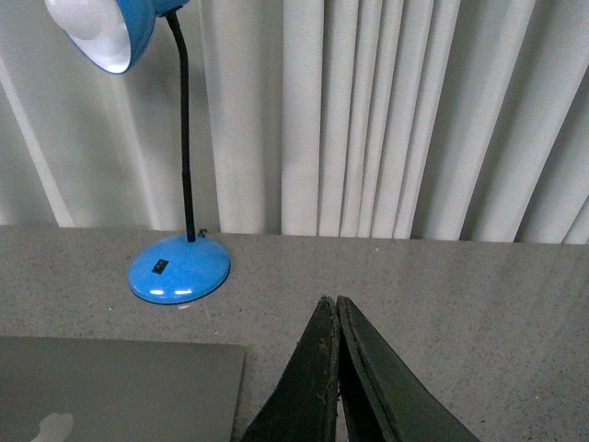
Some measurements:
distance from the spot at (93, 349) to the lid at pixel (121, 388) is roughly 7 cm
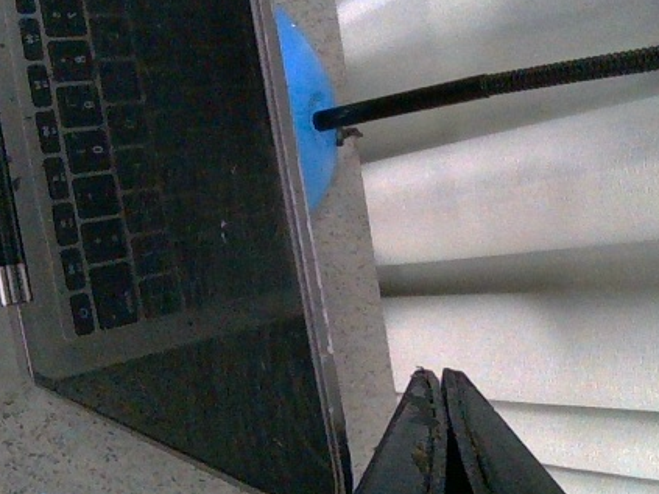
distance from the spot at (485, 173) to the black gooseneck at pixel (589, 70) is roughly 11 cm
